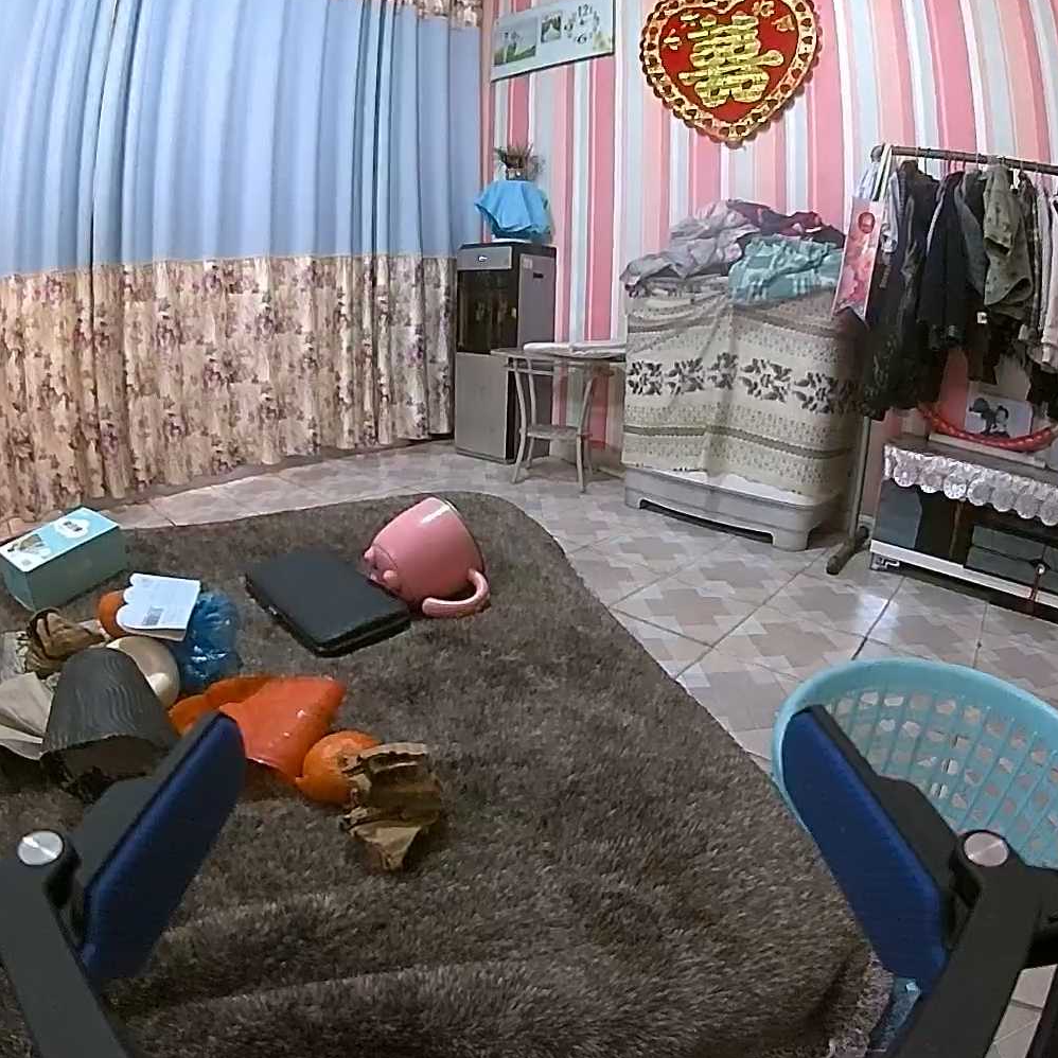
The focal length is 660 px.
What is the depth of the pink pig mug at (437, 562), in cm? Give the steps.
Real size ≈ 7.7 cm
Opposite edges: (386, 590), (474, 543)
Size in pixels = √((474 − 386)² + (590 − 543)²) = 100 px
Depth = focal length × real size ÷ size in pixels = 660 × 7.7 ÷ 100 = 50.8 cm
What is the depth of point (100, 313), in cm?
203.0
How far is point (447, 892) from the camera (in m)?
0.253
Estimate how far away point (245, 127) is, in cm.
221.5
